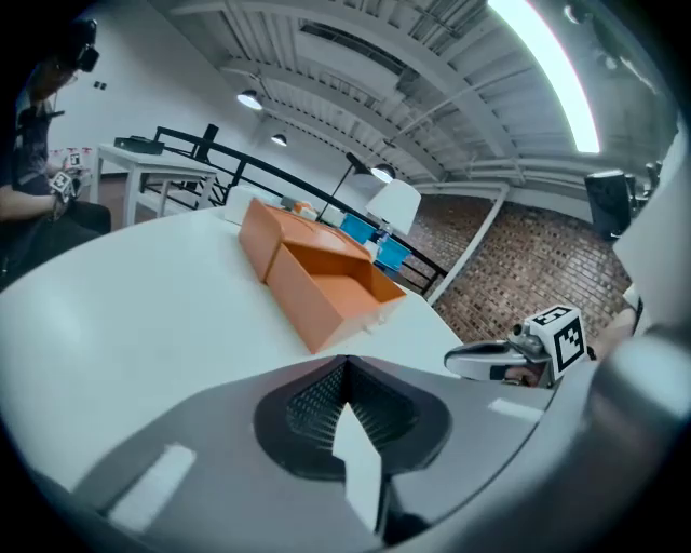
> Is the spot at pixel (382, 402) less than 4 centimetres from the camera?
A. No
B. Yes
A
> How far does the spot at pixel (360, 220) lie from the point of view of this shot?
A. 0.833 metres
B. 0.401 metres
A
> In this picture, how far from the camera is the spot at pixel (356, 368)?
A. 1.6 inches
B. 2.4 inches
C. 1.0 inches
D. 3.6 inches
D
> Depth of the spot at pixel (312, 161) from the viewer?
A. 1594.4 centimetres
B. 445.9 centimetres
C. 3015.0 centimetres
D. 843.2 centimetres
B
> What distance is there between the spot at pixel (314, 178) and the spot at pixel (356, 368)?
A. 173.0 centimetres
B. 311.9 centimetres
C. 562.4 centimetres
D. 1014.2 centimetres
C
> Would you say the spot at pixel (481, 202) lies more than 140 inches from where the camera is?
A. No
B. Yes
A
